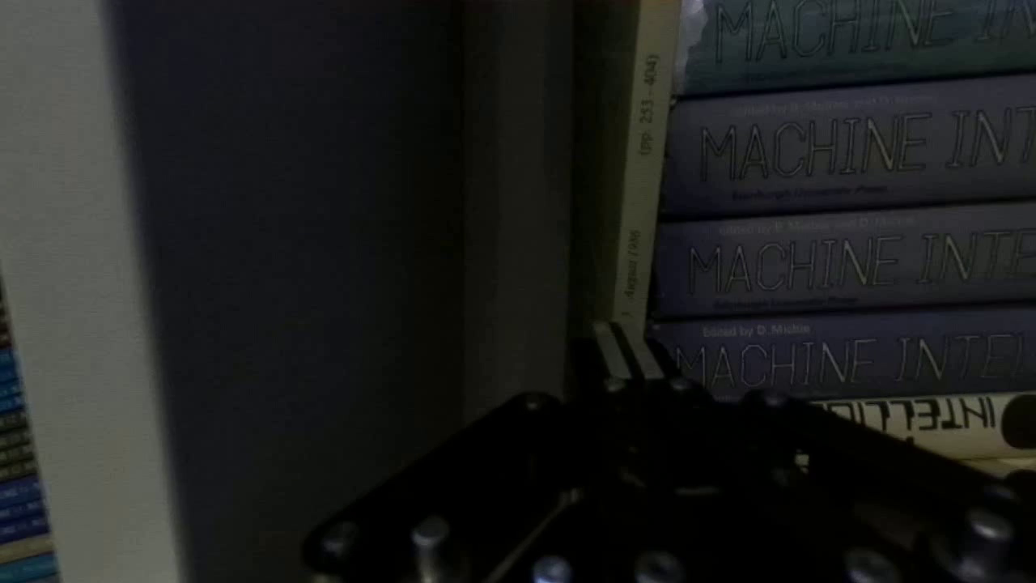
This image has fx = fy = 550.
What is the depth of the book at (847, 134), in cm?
19.4
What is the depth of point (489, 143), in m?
0.367
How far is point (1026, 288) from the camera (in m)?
0.205
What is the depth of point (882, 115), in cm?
19.3
